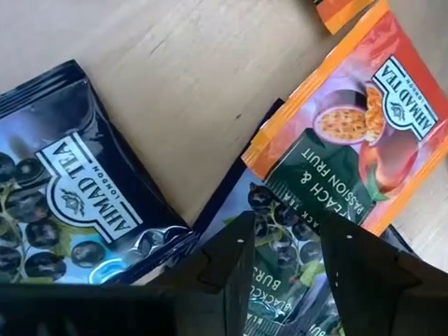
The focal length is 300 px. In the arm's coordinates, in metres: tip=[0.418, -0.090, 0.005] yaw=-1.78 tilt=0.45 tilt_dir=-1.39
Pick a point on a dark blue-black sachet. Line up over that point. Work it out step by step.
Dark blue-black sachet: at (271, 232)
Where the gripper would land: (279, 224)
Gap right in the picture: about -0.003 m
Gap up in the picture: about -0.003 m
Picture right, in the arm's axes = (cos(yaw), sin(yaw)) = (cos(-1.78), sin(-1.78)) = (-0.208, -0.978)
Picture up, in the arm's axes = (-sin(yaw), cos(yaw)) = (0.978, -0.208)
Move = gap right * picture right + gap up * picture up = -0.003 * (-0.208, -0.978) + (-0.003) * (0.978, -0.208) = (-0.002, 0.004) m
New position = tip + move = (0.418, -0.090) + (-0.002, 0.004) = (0.416, -0.086) m
Length of the move = sqrt((-0.002)^2 + 0.004^2) = 0.004 m
Already lined up (within 0.02 m)? 0.004 < 0.02, so yes
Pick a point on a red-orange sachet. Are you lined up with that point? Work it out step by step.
Red-orange sachet: at (359, 140)
Where the gripper would land: (279, 224)
Gap right in the picture: about 0.029 m
Gap up in the picture: about 0.030 m
Picture right, in the arm's axes = (cos(yaw), sin(yaw)) = (cos(-1.78), sin(-1.78)) = (-0.208, -0.978)
Picture up, in the arm's axes = (-sin(yaw), cos(yaw)) = (0.978, -0.208)
Move = gap right * picture right + gap up * picture up = 0.029 * (-0.208, -0.978) + 0.030 * (0.978, -0.208) = (0.023, -0.035) m
New position = tip + move = (0.418, -0.090) + (0.023, -0.035) = (0.441, -0.125) m
Length of the move = sqrt(0.023^2 + (-0.035)^2) = 0.042 m
Lined up (within 0.02 m)? 0.042 >= 0.02, so no
